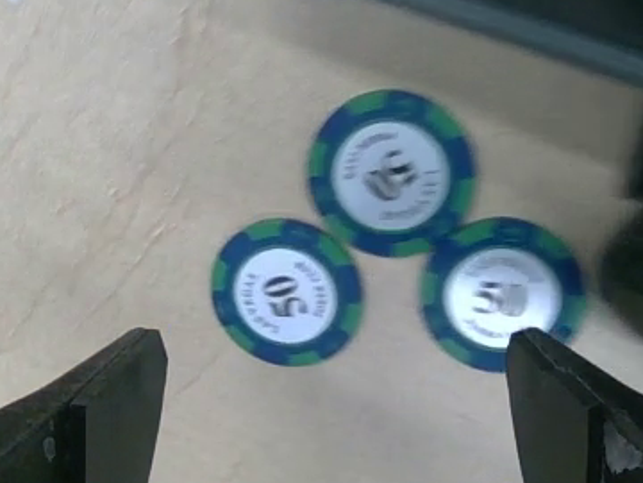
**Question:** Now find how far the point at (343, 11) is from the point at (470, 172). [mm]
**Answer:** 46 millimetres

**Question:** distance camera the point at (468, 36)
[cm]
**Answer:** 17.1 centimetres

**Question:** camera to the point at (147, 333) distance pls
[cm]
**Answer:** 14.2 centimetres

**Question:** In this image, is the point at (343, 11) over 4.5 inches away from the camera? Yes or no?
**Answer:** Yes

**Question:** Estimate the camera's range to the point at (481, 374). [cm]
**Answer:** 19.7 centimetres

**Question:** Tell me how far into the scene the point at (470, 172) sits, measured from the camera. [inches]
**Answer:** 7.0 inches

